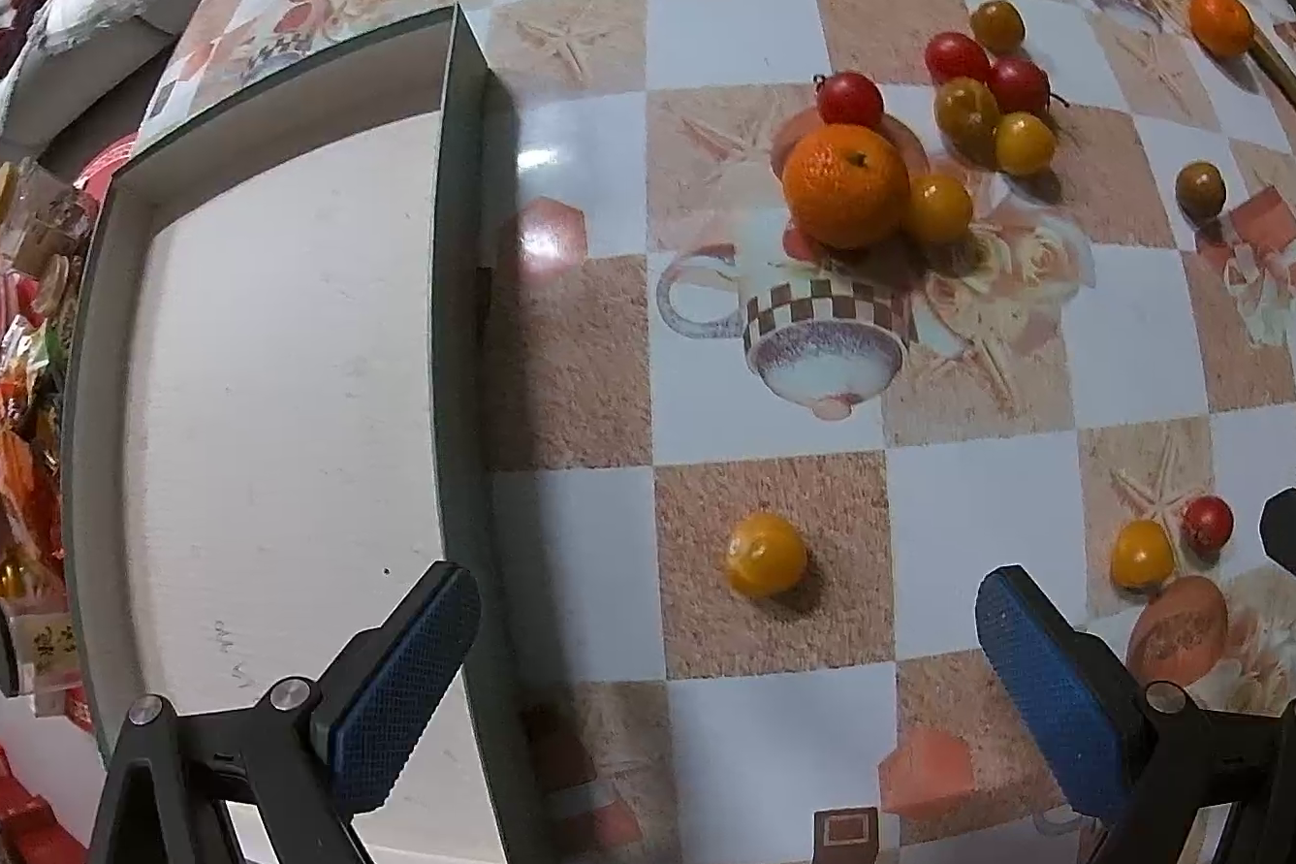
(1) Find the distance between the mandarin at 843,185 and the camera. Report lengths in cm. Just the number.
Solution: 15.1
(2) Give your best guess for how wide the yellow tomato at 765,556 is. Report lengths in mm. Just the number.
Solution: 23
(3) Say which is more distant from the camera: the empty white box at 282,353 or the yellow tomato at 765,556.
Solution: empty white box
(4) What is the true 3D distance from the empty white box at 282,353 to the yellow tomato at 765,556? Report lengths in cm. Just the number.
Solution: 17.7
